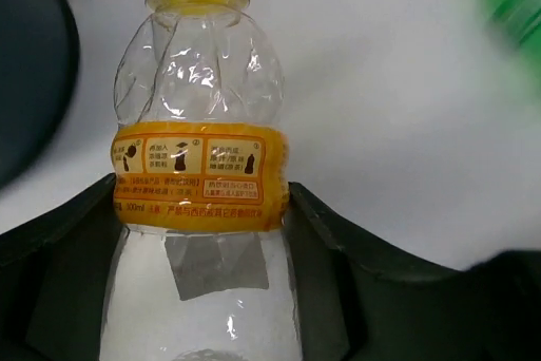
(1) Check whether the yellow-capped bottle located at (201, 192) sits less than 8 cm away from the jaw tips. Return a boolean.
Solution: true
